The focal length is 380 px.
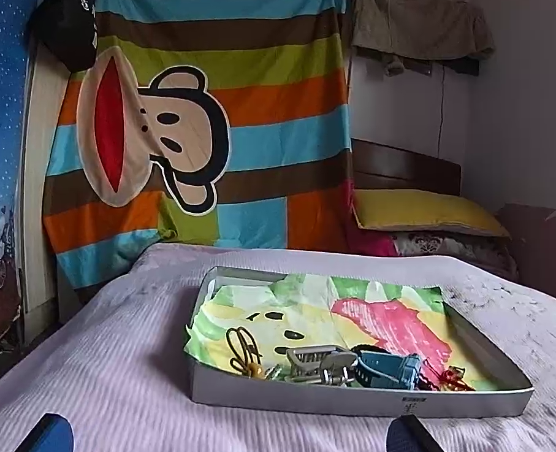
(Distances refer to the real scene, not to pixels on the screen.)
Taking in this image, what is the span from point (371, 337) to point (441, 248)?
104.5cm

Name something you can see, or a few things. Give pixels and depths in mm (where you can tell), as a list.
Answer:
- shallow grey tray (358, 402): 266 mm
- striped monkey blanket (204, 128): 1600 mm
- yellow pillow (426, 210): 1388 mm
- red string bracelet (455, 379)
- silver clip (312, 359): 309 mm
- blue watch (389, 370)

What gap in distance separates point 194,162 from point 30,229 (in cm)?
70.9

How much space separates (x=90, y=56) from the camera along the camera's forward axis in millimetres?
1223

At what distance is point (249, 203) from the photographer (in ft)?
5.225

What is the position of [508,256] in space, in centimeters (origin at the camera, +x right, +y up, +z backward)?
(97.5, -7.0, -138.1)

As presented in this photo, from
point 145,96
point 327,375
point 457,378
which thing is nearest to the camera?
point 327,375

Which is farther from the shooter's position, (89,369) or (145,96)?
(145,96)

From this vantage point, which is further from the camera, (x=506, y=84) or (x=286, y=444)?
(x=506, y=84)

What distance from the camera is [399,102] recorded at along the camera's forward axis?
1838mm

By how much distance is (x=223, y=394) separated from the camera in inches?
10.13

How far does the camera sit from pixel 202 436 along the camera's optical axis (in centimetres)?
21.7

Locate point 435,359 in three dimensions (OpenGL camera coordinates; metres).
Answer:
(0.190, -0.146, -0.397)

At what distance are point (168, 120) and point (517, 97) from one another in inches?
63.05

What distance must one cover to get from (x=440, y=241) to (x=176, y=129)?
1.145 meters

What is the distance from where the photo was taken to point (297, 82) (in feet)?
5.551

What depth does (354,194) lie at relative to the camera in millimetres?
1546

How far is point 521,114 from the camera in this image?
1449 millimetres
